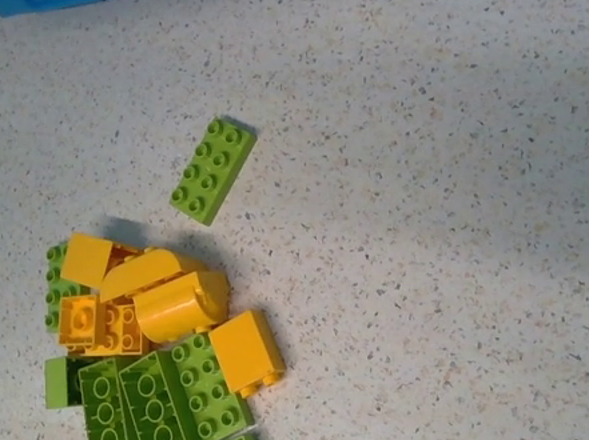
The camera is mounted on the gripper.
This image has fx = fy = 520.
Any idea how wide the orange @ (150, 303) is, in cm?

3.2 cm

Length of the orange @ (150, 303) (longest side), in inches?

2.2 in

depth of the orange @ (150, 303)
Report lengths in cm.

30.3 cm

